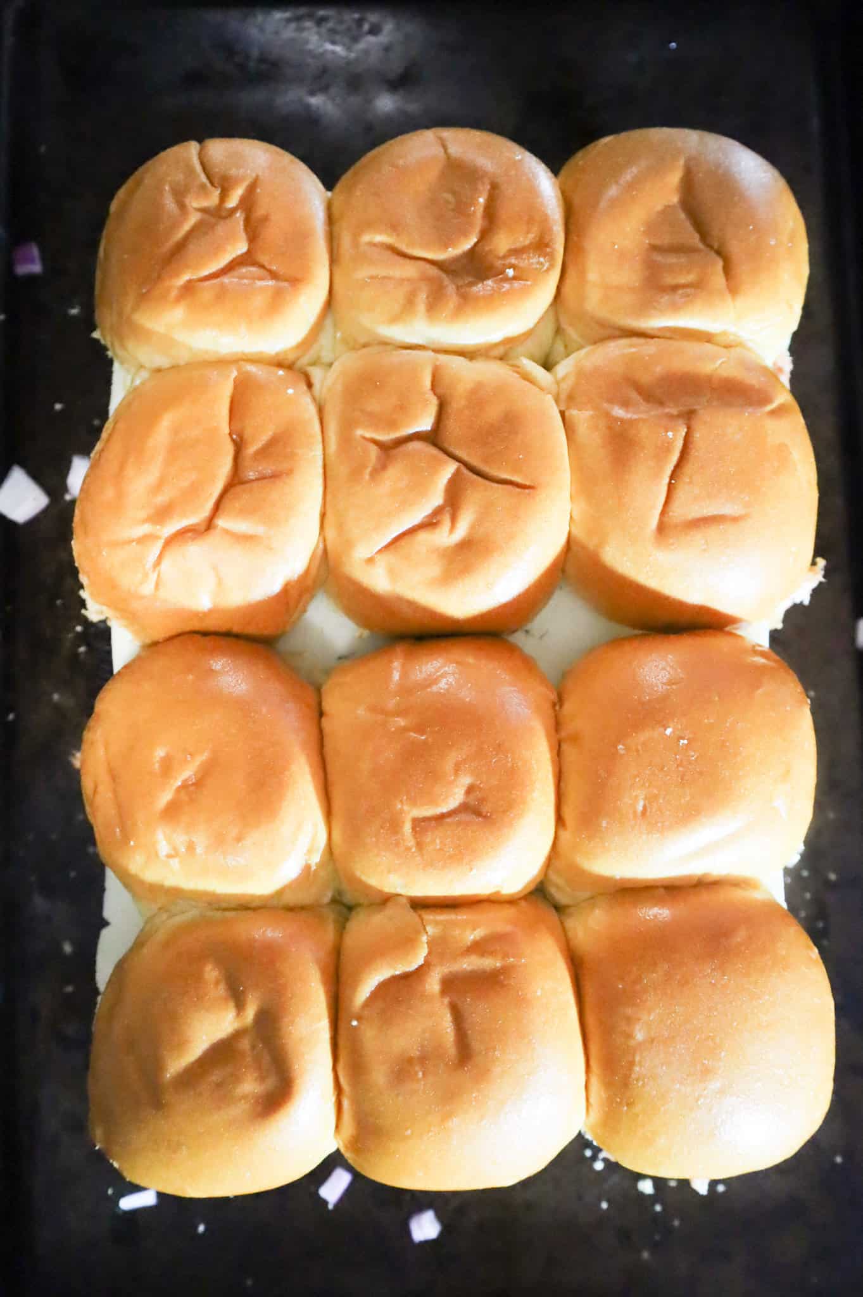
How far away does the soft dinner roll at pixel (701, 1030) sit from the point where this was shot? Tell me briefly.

Somewhere near 31.3 centimetres.

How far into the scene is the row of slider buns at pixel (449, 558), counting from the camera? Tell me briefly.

Approximately 32.4 centimetres.

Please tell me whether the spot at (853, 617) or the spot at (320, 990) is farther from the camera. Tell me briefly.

I'd go with the spot at (853, 617).

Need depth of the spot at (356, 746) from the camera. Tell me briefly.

Close to 32.2 centimetres.

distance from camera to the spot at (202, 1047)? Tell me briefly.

Approximately 31.0 centimetres.

